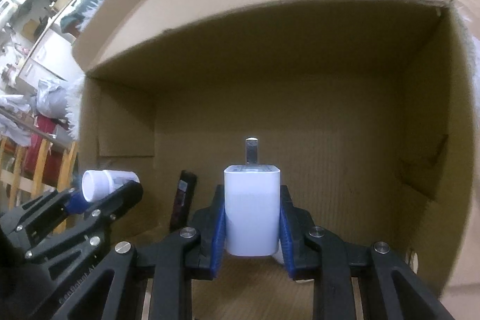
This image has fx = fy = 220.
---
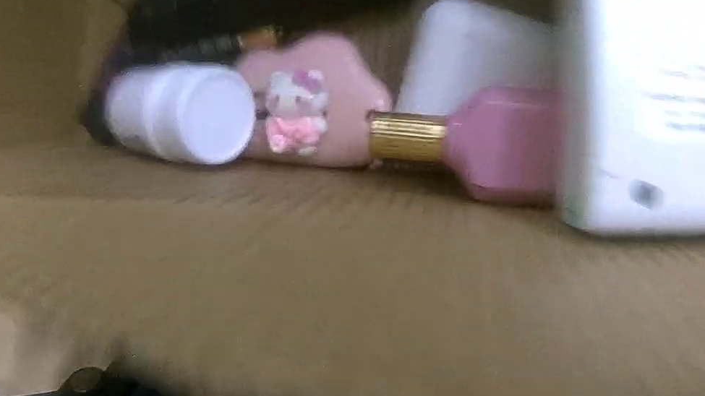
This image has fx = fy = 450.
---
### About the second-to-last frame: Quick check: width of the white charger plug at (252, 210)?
I'd say 2.6 centimeters.

